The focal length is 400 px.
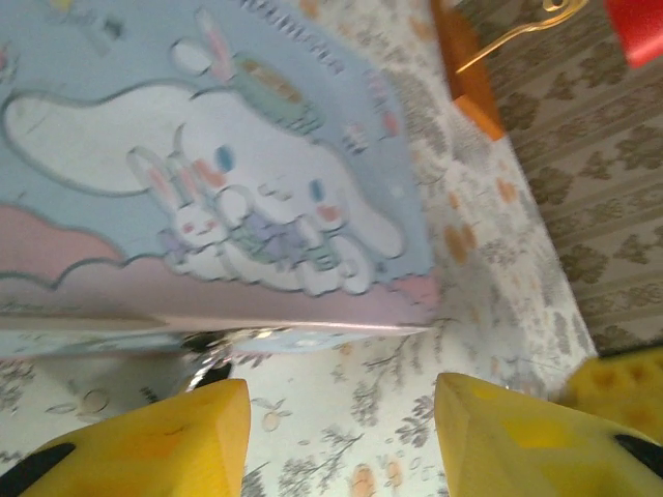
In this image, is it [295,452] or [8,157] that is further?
[295,452]

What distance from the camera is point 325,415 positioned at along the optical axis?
203mm

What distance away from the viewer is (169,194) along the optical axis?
0.314ft

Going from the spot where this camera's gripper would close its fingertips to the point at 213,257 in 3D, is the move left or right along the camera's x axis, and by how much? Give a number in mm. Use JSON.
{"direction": "left", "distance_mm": 31}

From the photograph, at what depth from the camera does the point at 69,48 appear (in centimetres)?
8.9

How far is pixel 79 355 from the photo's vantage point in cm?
13.5

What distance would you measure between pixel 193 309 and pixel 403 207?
109mm

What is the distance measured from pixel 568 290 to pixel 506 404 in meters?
0.634

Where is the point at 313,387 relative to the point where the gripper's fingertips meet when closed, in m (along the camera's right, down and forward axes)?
(-0.013, 0.035, 0.109)

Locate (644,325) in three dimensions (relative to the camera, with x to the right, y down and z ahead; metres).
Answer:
(0.477, 0.118, 0.615)

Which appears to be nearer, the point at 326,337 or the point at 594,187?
the point at 326,337

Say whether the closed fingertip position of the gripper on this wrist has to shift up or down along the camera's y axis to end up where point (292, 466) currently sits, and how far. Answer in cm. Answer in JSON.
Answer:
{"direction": "down", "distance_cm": 6.3}

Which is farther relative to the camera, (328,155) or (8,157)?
(328,155)

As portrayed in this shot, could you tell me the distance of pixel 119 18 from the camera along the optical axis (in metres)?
0.101

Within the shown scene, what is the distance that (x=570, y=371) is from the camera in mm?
502

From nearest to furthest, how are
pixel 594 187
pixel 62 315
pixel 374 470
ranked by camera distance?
1. pixel 62 315
2. pixel 374 470
3. pixel 594 187

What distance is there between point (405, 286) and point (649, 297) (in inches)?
25.25

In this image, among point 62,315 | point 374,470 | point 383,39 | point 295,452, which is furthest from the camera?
point 383,39

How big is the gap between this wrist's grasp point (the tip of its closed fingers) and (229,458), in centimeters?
2.8

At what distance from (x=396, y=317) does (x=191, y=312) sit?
0.255ft

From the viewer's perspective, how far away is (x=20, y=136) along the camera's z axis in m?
0.076

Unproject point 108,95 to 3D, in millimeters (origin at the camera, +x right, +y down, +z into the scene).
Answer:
(-52, -35, 92)

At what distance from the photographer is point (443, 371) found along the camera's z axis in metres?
0.294

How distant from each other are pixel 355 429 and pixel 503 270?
304 mm

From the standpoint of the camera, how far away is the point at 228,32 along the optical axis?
0.422 ft

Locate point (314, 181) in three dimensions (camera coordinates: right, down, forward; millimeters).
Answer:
(-7, -23, 136)
